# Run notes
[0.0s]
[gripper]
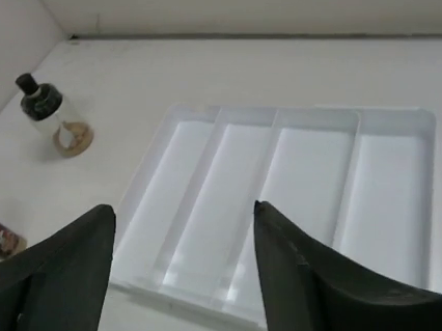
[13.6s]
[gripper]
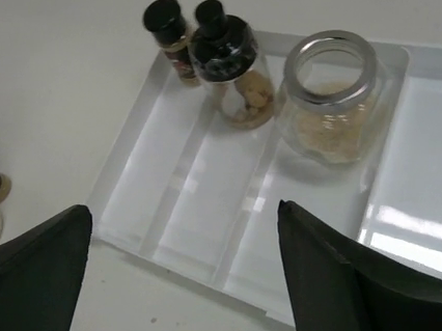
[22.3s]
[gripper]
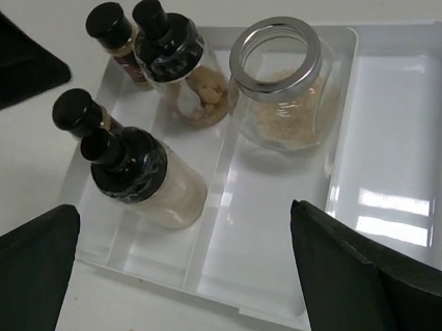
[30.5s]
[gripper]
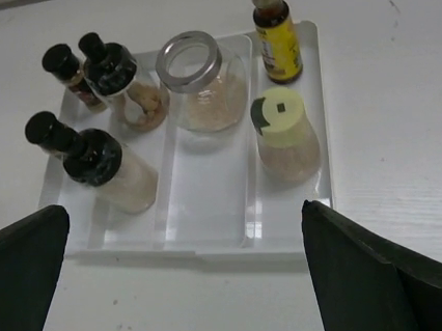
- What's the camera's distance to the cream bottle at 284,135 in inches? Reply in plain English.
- I'd estimate 14.2 in.
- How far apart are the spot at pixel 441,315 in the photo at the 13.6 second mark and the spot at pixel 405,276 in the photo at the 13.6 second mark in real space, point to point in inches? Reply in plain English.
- The distance is about 1.3 in.
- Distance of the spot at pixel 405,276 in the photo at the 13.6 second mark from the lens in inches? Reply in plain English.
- About 3.2 in.
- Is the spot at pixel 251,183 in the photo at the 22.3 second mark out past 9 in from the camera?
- Yes.
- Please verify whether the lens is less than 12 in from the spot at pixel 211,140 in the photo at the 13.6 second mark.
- No.
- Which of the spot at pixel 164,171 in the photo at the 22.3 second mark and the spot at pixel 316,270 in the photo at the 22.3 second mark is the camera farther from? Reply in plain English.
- The spot at pixel 164,171 in the photo at the 22.3 second mark is the more distant one.
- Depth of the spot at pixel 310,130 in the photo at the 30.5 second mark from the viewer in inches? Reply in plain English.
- 15.5 in, roughly.
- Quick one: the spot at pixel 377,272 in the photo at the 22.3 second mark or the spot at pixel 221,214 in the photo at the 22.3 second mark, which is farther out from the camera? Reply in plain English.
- The spot at pixel 221,214 in the photo at the 22.3 second mark is farther.
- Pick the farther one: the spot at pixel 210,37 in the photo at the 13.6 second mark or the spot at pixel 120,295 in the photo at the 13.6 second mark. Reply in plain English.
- The spot at pixel 120,295 in the photo at the 13.6 second mark, I'd say.
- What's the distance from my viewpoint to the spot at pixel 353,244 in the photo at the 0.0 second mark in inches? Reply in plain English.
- Roughly 16.9 in from the viewpoint.
